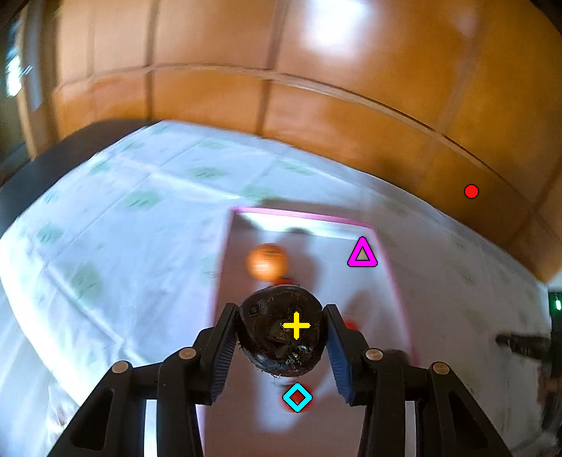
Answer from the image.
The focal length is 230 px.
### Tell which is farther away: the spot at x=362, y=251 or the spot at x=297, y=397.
The spot at x=362, y=251

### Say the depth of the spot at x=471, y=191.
41.4 centimetres

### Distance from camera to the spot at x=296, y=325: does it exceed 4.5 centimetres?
Yes

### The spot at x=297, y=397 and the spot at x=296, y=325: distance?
9.0 centimetres

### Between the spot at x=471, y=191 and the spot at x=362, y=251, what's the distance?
40.2 centimetres

